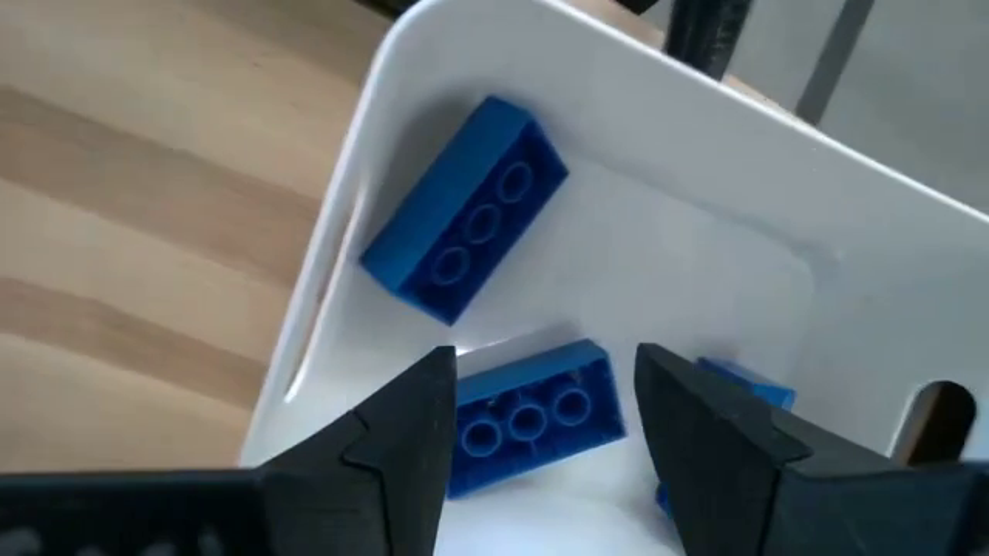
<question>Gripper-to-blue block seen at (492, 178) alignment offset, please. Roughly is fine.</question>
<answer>I'd say 0.01 m left and 0.03 m up.</answer>
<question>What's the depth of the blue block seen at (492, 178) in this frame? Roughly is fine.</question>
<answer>About 0.15 m.</answer>
